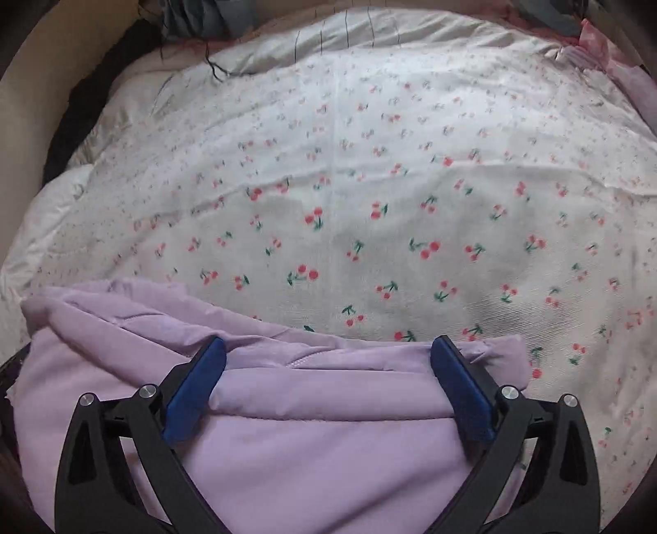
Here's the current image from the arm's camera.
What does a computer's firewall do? It monitors network traffic and blocks connections that its rules don't allow.
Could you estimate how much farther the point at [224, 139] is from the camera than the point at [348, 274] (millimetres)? 114
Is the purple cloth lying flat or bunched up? It is bunched up, with several folds and creases.
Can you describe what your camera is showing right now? Two dark gripper jaws with blue pads are at the bottom of the view, holding a bunched piece of lavender cloth. Beyond it lies a large white fabric printed with small red cherries and green leaves. More cloth in dark, grey-blue and pink shades is visible along the far edges.
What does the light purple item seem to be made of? It seems to be made of a soft, smooth fabric.
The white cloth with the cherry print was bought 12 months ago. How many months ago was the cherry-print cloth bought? It was bought 12 months ago.
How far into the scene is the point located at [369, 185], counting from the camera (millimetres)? 191
